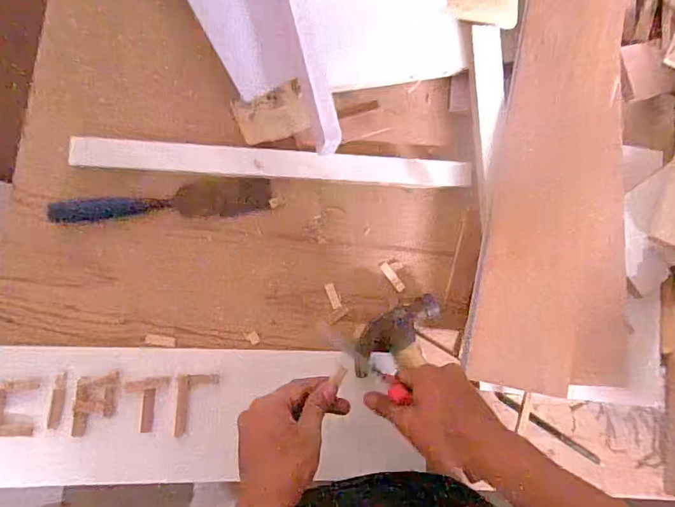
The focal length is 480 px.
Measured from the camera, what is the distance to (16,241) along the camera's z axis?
0.546m

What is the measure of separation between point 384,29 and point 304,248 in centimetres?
27.4

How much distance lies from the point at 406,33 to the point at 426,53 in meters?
0.043

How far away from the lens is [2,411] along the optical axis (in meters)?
0.514

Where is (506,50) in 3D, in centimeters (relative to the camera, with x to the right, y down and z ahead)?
(21.6, -25.9, 61.7)

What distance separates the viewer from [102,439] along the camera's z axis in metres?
0.529

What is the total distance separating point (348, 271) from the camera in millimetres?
608

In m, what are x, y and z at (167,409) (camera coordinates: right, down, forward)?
(-0.192, 0.176, 0.545)

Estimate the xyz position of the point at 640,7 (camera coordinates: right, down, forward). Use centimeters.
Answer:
(43.8, -35.5, 69.9)

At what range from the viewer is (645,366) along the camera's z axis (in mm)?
637

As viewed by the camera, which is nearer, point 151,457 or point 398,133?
point 151,457

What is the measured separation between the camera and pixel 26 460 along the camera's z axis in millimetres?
509

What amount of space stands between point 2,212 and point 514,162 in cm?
60.5

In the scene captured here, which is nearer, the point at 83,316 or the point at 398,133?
the point at 83,316

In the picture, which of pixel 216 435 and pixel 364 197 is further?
pixel 364 197

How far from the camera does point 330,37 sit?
0.515m

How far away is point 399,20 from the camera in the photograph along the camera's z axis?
22.42 inches

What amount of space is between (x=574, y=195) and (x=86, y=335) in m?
0.615

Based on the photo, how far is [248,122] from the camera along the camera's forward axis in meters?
0.574

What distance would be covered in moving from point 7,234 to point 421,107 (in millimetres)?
521

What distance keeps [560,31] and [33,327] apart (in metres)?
0.736
